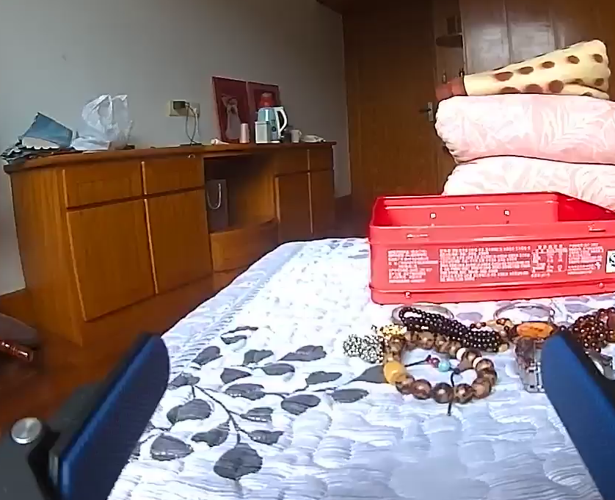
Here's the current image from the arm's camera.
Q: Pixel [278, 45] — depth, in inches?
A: 132.0in
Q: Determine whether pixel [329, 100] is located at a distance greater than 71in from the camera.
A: Yes
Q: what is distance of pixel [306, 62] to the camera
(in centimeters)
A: 374.7cm
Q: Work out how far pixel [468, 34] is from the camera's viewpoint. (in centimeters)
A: 326.4cm
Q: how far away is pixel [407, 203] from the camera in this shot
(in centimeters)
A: 58.9cm
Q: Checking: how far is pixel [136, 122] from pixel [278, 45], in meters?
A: 1.620m
